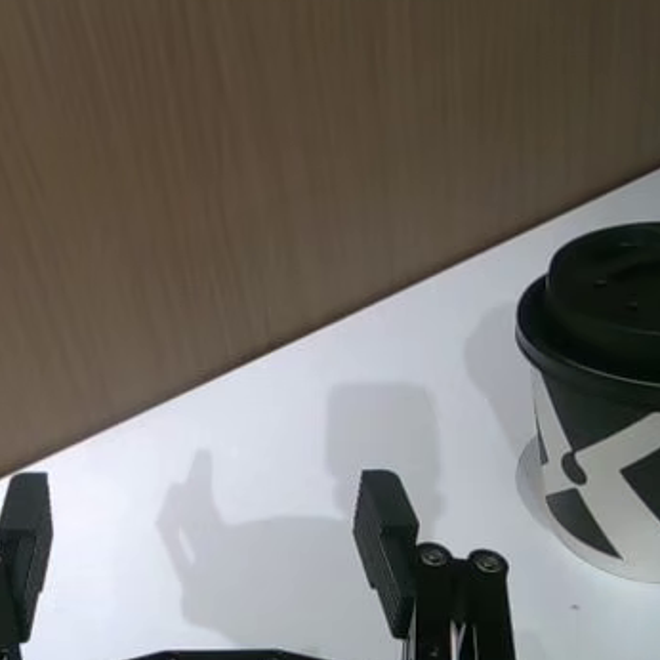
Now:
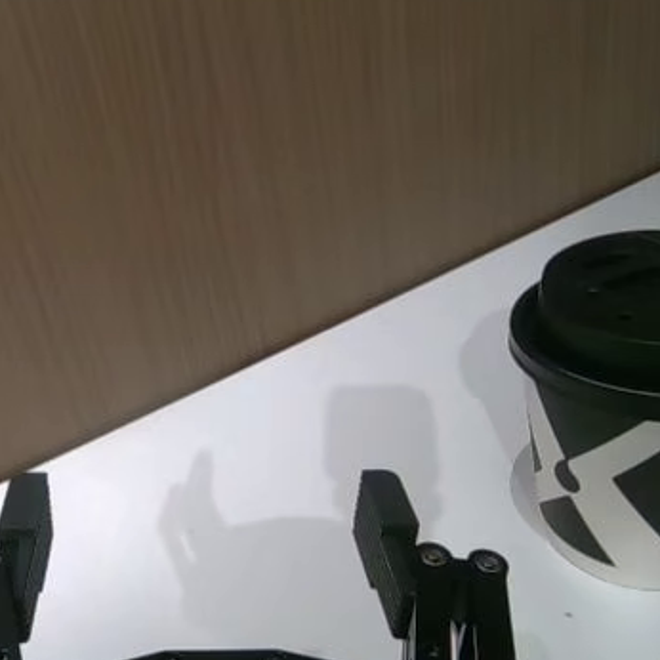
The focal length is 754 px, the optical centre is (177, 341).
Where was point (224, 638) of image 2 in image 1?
[227, 631]
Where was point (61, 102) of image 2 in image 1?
[65, 94]
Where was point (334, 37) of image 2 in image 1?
[339, 29]
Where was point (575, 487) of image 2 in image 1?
[582, 479]
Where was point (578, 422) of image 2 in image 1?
[586, 414]
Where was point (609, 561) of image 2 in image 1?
[615, 554]
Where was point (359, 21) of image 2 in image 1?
[364, 14]
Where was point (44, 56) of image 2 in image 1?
[48, 47]
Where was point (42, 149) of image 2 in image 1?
[46, 142]
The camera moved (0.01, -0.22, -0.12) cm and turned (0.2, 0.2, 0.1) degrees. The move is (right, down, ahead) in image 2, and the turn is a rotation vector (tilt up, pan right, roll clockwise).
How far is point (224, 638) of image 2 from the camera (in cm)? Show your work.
In image 1: (227, 631)
Lens distortion: small
Without the rotation = (227, 631) rotated by (-0.2, -0.2, -0.1) degrees = (225, 634)
Parallax in y = 634 - 638 = -4 px, too small to triangulate
Depth ≈ 29.0 cm
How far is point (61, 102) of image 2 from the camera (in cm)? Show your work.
In image 1: (65, 94)
Lens distortion: small
Without the rotation = (65, 94) rotated by (-0.2, -0.2, -0.1) degrees = (62, 97)
Parallax in y = 97 - 102 = -5 px, too small to triangulate
Depth ≈ 35.2 cm
